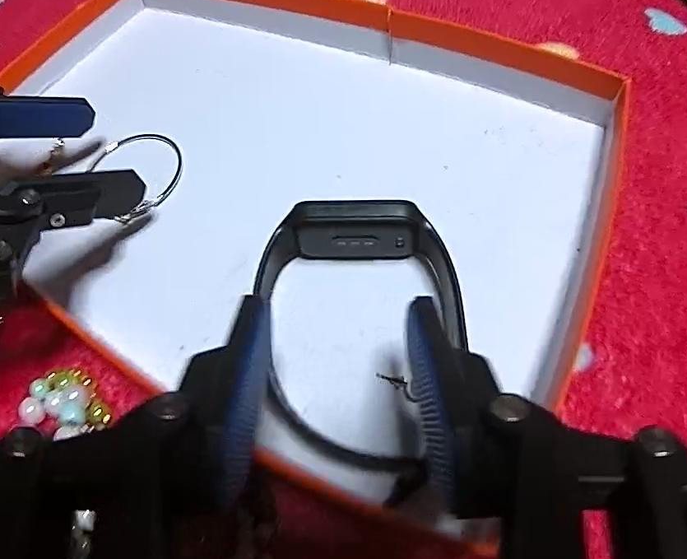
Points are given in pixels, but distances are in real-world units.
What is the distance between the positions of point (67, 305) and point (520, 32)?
26.4 cm

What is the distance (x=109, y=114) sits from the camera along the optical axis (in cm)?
23.1

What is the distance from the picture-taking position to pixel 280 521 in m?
0.142

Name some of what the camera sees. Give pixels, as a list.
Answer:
- black band (367, 249)

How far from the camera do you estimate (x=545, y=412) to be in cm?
8.1

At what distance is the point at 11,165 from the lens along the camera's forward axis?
22.1cm

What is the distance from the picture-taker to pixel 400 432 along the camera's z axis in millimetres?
150

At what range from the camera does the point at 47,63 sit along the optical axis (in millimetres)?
240

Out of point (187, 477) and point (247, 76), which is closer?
point (187, 477)

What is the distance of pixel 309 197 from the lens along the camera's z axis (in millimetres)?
195

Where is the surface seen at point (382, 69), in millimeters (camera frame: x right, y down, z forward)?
(19, -101, 230)

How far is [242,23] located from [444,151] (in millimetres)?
147

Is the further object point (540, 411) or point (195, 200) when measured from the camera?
point (195, 200)

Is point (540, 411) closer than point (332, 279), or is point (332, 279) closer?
point (540, 411)

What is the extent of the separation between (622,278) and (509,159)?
0.068 metres

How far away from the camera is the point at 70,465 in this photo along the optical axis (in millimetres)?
71

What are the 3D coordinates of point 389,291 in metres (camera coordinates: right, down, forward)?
(0.016, 0.004, 0.174)
